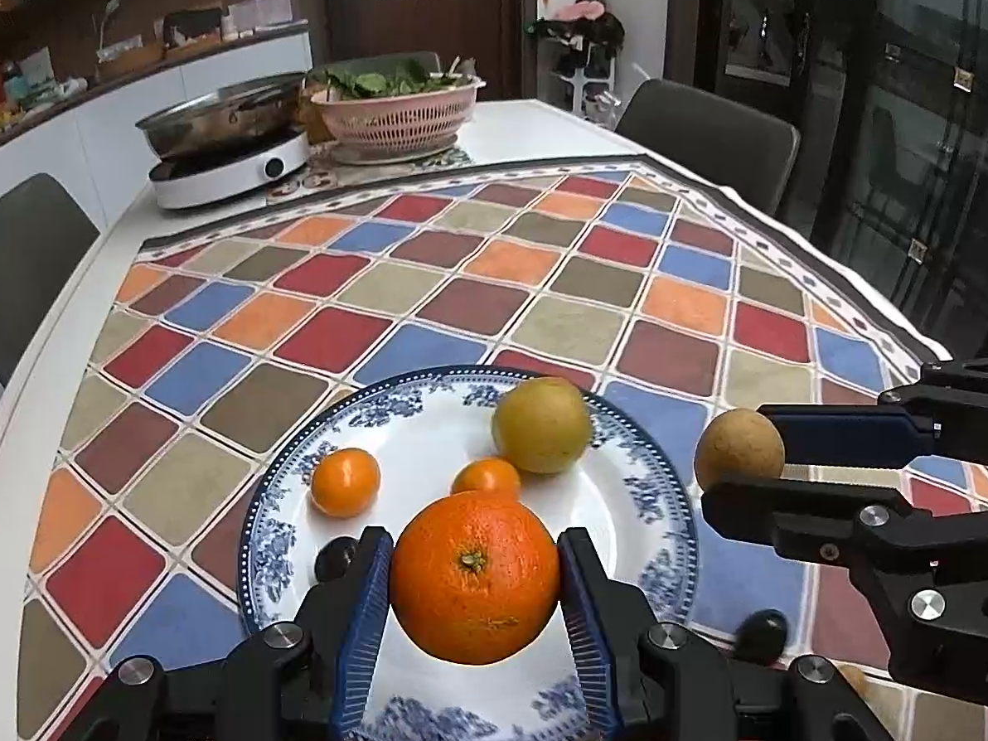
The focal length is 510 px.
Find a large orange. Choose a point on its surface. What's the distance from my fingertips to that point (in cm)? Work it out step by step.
Where the fingertips would meet: pixel (473, 544), depth ≈ 13.1 cm
Large orange: pixel (475, 578), depth ≈ 9.6 cm
Ahead = object depth - fingertip depth = 9.6 - 13.1 = -3.5 cm
Right of the fingertips ≈ 0.0 cm
Down from the fingertips ≈ -0.2 cm
Distance = sqrt(ahead^2 + right^2 + down^2) = sqrt((-3.5)^2 + 0.0^2 + (-0.2)^2) = 3.5 cm
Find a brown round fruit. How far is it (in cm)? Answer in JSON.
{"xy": [738, 457], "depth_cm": 11.9}
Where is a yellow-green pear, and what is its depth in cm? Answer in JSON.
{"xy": [542, 423], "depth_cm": 23.5}
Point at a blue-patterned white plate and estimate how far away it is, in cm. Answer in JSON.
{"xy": [426, 428], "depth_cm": 28.3}
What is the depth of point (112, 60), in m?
1.15
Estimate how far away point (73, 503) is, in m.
0.25
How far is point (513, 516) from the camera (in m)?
0.11
